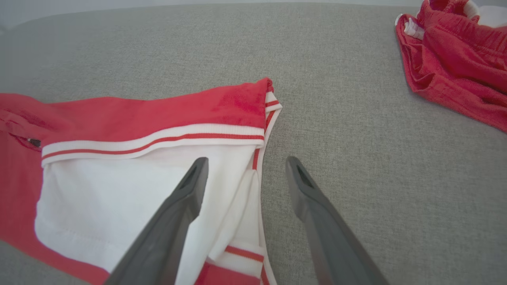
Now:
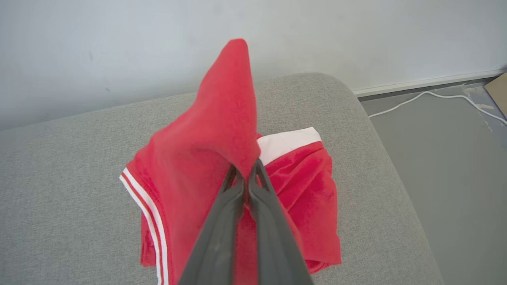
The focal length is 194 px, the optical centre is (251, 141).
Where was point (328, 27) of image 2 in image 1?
out of view
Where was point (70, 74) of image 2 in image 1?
out of view
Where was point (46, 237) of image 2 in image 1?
[208, 41]
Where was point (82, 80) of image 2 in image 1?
out of view
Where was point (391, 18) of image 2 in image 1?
out of view
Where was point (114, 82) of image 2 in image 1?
out of view
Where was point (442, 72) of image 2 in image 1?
out of view
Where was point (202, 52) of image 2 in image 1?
out of view
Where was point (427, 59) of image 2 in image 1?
out of view
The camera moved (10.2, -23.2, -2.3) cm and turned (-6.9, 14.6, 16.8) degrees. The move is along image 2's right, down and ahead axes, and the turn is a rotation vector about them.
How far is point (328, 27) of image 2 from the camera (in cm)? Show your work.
Same point in image 1: out of view, so can't triangulate
Depth: about 34.8 cm
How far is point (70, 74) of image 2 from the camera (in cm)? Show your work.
Same point in image 1: out of view, so can't triangulate
Depth: about 34.8 cm
